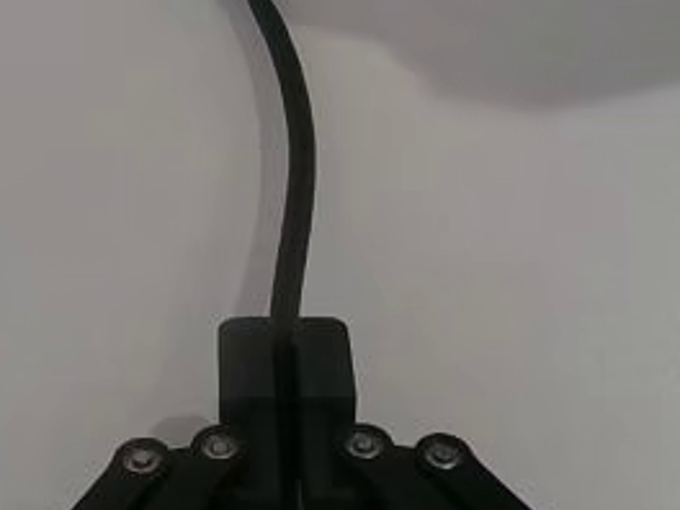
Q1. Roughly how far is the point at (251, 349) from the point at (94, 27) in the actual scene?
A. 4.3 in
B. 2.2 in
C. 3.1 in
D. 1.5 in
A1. A

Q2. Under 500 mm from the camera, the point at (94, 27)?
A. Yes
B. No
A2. A

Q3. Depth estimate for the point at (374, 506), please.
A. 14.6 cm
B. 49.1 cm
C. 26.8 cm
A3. A

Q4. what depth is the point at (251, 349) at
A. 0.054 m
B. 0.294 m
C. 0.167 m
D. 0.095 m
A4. C

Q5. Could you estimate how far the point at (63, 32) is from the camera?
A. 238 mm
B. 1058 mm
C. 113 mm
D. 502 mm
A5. A

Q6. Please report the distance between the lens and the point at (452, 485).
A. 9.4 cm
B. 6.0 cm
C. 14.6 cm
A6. C

